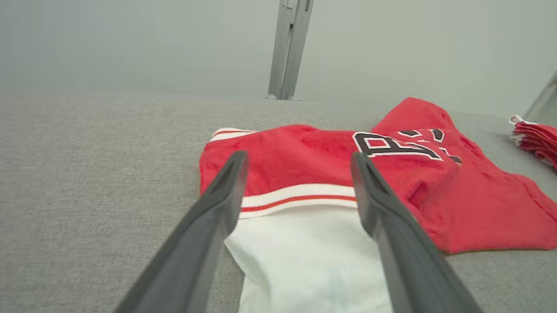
**Question:** nearer the camera? the point at (21, 59) or the point at (372, 208)
Use a full sentence.
**Answer:** For the point at (21, 59) versus the point at (372, 208), closer to the camera is the point at (372, 208).

**Question:** Tell me the distance between the point at (380, 146) and the point at (168, 270). Roughly is fine. Use a full sentence.
**Answer:** The 3D distance between the point at (380, 146) and the point at (168, 270) comes to 194 millimetres.

**Question:** How far is the point at (81, 5) beyond the point at (398, 287) as seen from the camera? Roughly is fine. Use a full sentence.
**Answer:** Seen from the camera, the point at (81, 5) lies further off than the point at (398, 287) by about 452 millimetres.

**Question:** The point at (372, 208) from the point at (81, 5), distance? Roughly is fine. Use a full sentence.
**Answer:** The vector from the point at (372, 208) to the point at (81, 5) has a length of 701 millimetres.

